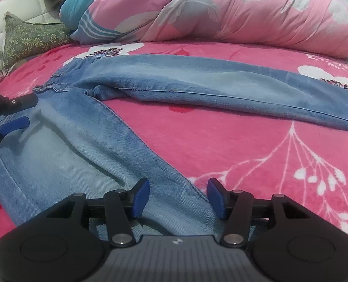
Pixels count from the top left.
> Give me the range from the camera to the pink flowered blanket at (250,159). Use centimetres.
18.2
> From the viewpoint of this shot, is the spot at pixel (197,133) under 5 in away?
Nope.
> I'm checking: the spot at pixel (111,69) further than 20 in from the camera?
Nope.
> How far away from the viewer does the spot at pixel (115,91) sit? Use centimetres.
28.3
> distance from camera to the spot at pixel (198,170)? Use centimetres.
17.8
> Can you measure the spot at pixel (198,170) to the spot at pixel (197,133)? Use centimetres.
5.5
